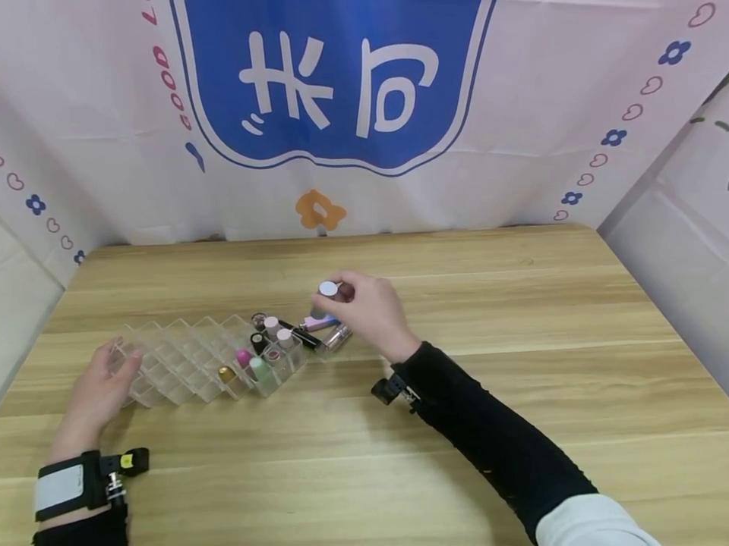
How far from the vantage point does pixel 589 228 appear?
0.768 meters

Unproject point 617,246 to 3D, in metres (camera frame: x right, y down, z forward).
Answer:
(0.497, -0.058, 0.745)

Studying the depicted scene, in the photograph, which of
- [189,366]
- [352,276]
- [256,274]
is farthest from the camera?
[256,274]

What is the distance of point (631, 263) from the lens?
2.295ft

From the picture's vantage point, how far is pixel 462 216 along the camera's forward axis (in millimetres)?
738

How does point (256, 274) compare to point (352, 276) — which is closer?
point (352, 276)

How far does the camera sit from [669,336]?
1.938ft

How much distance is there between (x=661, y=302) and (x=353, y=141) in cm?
58.5

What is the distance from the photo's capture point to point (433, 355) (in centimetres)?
39.2

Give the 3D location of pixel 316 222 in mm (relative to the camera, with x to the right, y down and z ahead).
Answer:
(-92, -107, 697)

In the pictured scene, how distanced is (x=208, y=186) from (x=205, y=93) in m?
0.191

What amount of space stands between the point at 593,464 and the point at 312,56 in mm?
637

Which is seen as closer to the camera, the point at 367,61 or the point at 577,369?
the point at 367,61

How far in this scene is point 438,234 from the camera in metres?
0.750

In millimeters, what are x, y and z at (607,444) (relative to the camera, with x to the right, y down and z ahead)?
(305, 240, 474)

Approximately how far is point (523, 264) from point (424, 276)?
19.0 cm

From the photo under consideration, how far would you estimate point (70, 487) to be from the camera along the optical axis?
1.121ft

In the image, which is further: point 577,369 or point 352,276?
point 577,369

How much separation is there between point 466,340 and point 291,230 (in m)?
0.389

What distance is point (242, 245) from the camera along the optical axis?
0.704 metres

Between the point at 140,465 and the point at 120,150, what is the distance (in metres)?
0.485

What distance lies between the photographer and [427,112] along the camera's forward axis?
0.544 meters

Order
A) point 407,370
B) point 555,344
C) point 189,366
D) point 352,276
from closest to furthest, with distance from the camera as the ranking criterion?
point 407,370 → point 352,276 → point 189,366 → point 555,344
